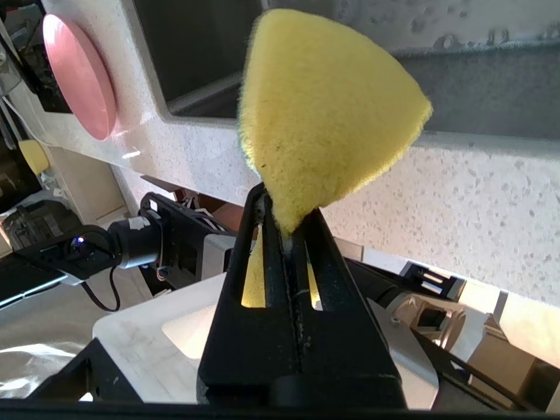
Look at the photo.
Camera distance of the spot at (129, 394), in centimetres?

29.0 centimetres.

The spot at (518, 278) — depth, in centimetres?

25.8 centimetres.

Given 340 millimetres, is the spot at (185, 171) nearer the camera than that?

No.

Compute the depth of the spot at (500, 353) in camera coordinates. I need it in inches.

51.9 inches.

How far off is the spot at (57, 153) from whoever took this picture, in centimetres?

127.0 centimetres.

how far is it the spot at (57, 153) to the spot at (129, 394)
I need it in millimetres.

1240 millimetres.

